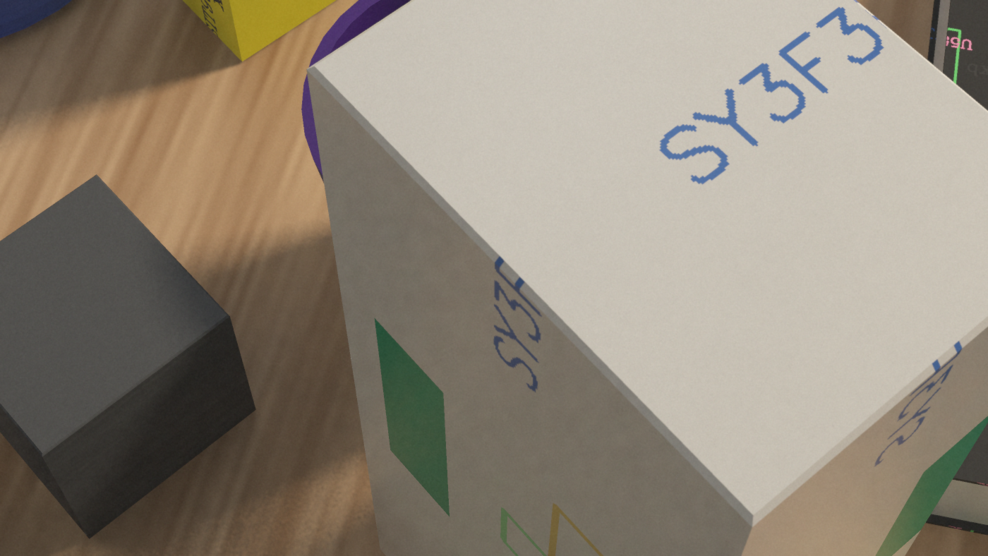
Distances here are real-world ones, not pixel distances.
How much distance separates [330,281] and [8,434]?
84 millimetres

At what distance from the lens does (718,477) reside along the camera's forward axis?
7.63 inches

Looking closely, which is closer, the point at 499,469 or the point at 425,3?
the point at 425,3

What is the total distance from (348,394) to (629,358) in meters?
0.20

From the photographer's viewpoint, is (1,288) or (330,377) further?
(330,377)

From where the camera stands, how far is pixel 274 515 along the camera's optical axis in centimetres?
38.3

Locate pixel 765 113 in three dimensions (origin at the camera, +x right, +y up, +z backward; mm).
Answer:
(35, 21, -218)

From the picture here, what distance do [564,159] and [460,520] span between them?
105 mm

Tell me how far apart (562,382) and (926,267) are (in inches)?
1.84

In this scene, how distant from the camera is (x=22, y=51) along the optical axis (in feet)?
1.46

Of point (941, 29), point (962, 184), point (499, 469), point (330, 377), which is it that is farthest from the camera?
point (941, 29)

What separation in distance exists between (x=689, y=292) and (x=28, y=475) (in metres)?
0.23

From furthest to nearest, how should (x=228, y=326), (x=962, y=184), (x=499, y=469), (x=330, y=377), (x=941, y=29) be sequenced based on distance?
(x=941, y=29) > (x=330, y=377) > (x=228, y=326) > (x=499, y=469) > (x=962, y=184)

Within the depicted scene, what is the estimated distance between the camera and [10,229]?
0.42 m

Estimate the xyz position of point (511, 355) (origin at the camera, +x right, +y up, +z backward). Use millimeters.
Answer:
(2, -10, -224)

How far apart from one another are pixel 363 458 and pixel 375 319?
0.418 feet

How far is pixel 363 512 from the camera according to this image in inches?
15.10

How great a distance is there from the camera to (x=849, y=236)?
0.686 feet

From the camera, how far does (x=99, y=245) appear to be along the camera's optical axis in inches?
14.27

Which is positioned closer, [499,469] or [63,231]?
[499,469]

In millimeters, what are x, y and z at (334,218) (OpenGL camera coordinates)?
(-24, 9, -253)

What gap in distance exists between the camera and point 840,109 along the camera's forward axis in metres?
0.22

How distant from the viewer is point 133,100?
0.44 metres
